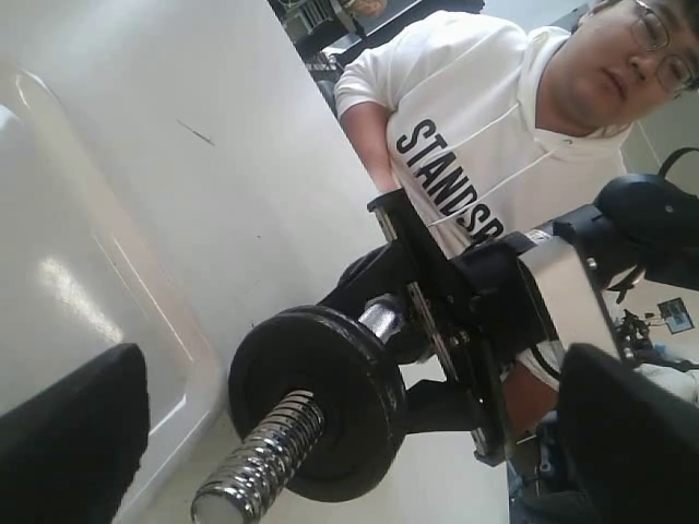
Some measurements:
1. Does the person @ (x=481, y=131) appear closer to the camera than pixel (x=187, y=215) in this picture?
No.
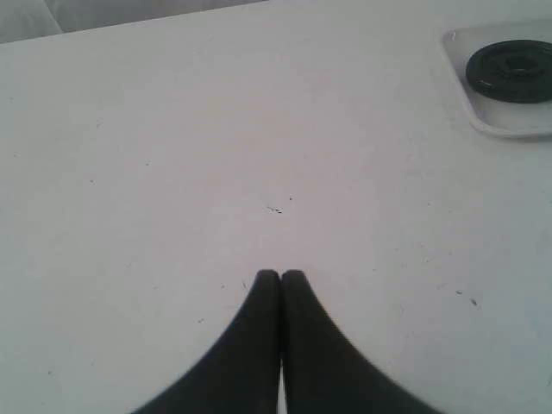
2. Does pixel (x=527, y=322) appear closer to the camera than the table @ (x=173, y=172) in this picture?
Yes.
